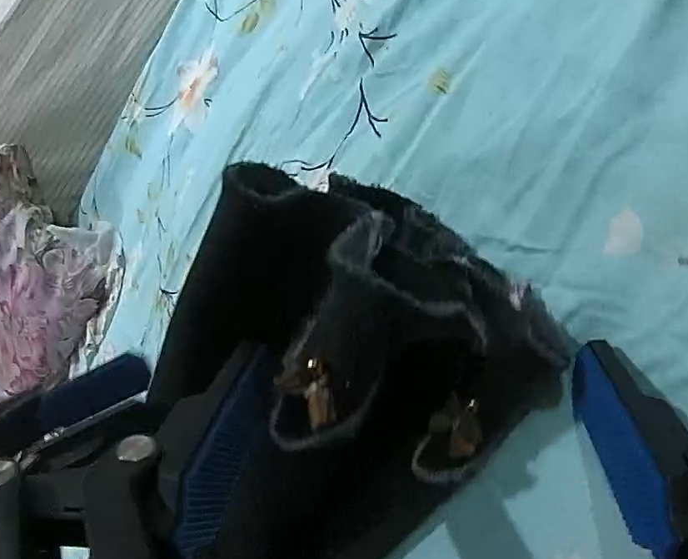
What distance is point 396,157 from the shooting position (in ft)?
0.660

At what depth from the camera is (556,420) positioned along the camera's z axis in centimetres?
11.5

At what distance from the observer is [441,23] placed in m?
0.203

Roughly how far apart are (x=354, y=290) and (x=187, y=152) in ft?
1.274

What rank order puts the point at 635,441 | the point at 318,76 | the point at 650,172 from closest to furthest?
the point at 635,441 → the point at 650,172 → the point at 318,76

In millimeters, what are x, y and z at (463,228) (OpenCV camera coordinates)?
(38, -16, 160)

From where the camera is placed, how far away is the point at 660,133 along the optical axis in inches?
4.15

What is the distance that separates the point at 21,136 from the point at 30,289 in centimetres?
19.2

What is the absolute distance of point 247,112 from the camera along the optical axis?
34.4 cm

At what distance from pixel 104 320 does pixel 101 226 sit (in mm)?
120

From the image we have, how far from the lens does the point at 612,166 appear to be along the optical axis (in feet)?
0.384

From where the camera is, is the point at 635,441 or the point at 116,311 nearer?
the point at 635,441

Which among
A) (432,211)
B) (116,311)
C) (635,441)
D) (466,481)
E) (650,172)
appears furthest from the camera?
(116,311)

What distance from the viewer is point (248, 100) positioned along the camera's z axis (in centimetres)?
35.3

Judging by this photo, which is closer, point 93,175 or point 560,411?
point 560,411

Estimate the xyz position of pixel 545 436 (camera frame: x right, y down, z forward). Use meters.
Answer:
(0.048, 0.040, 0.117)

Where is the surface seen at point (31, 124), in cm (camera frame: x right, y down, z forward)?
(-40.7, -17.8, 54.7)

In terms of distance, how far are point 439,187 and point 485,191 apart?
2.2 centimetres

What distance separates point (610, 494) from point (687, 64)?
0.107 metres

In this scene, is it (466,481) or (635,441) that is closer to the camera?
(635,441)

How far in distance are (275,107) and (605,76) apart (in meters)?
0.229

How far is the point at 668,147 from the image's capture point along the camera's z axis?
10.3 cm

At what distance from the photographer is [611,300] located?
11.1 centimetres
